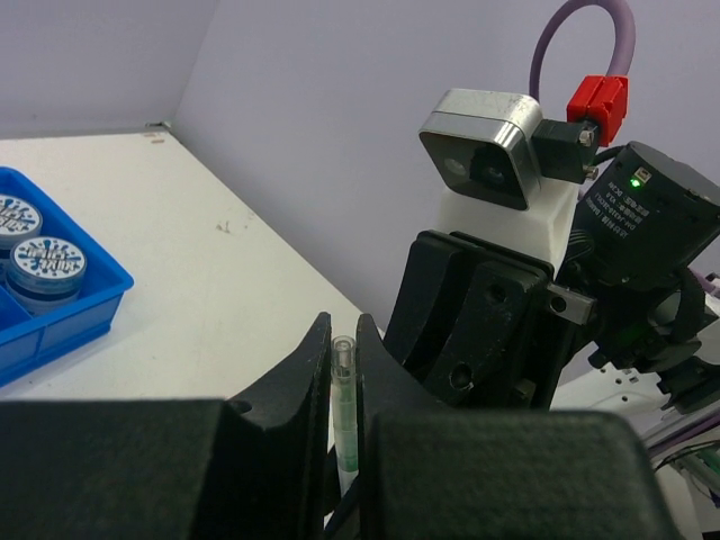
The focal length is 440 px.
Tell me the distance from the viewpoint to the spot at pixel (574, 34). In cm, please.
57.9
Please tell me the depth of the spot at pixel (295, 28) as seen from the camera. In cm, please.
73.7
Which is further into the scene, the spot at pixel (118, 233) or the spot at pixel (564, 197)?
spot at pixel (118, 233)
in the picture how much farther away the spot at pixel (77, 73) is than the spot at pixel (602, 218)
In cm, please.
45.8
What depth would a depth sensor at the camera report for the spot at pixel (135, 227)? In cm, please.
63.1
Next, the distance between the spot at pixel (295, 28) and the spot at pixel (574, 34). In cm, please.
43.9
